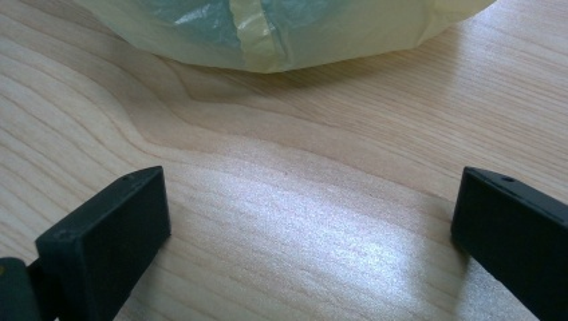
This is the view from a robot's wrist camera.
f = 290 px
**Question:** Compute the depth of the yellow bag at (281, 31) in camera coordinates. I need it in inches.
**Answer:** 4.2 inches, roughly.

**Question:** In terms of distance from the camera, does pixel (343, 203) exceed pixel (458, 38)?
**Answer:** Nope

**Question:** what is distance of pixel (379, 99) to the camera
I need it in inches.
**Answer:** It's 4.9 inches away.

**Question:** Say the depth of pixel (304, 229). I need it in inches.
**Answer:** About 4.0 inches.

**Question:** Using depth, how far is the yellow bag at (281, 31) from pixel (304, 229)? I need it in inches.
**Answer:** Best guess: 2.8 inches.

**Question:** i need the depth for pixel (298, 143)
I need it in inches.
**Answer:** Maybe 4.5 inches.

